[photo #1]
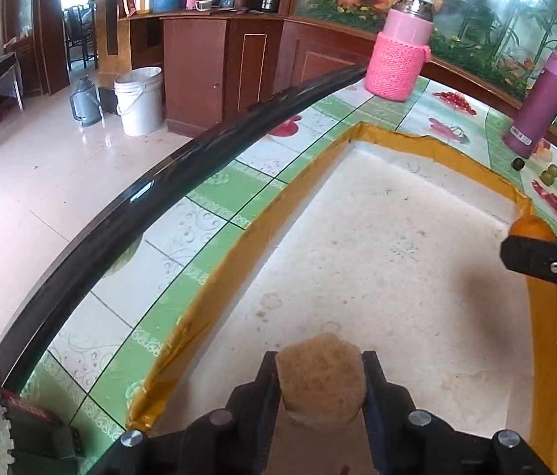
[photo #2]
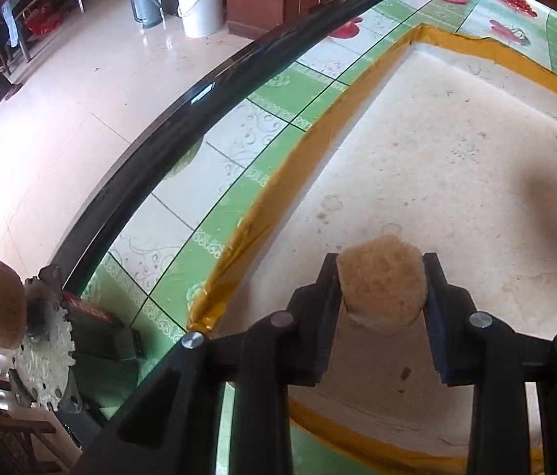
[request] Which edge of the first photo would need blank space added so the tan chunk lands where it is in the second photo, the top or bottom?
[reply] bottom
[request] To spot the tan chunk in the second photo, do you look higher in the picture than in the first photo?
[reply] yes
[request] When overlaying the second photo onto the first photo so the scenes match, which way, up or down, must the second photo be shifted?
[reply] down
